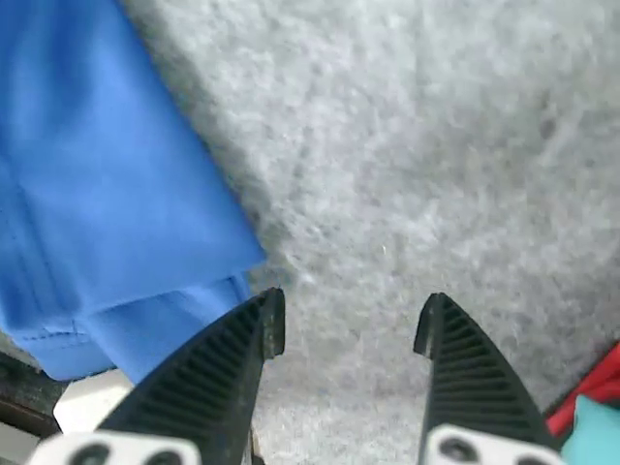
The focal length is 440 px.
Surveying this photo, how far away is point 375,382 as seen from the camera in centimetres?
22.0

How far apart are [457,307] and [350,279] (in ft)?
0.226

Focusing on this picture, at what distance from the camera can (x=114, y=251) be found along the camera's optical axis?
6.32 inches

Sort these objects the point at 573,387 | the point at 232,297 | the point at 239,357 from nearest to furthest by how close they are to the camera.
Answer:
1. the point at 239,357
2. the point at 232,297
3. the point at 573,387

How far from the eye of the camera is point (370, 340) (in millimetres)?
204

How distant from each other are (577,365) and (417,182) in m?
0.121

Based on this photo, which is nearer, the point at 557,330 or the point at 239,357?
the point at 239,357

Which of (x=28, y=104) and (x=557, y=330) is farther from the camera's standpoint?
(x=557, y=330)

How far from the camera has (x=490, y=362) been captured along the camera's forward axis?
9.8cm

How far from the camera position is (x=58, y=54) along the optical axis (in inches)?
5.32

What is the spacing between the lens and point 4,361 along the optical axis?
0.785 ft

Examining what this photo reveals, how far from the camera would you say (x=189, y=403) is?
0.087 metres

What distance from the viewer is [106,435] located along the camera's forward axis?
0.074 metres

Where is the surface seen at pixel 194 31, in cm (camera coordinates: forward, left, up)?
(13.6, 3.9, 6.3)

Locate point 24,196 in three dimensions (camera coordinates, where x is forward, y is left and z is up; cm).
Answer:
(15.4, 10.4, 1.3)

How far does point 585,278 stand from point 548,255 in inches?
0.77

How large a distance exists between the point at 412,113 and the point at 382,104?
1.0 cm

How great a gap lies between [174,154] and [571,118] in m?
0.129

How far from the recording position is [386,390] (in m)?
0.223

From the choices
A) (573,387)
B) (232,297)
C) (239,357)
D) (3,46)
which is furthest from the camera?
(573,387)

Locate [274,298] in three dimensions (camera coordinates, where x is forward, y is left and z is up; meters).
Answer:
(0.126, 0.013, -0.019)

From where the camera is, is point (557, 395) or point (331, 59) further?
point (557, 395)

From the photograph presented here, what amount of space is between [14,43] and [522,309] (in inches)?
8.15
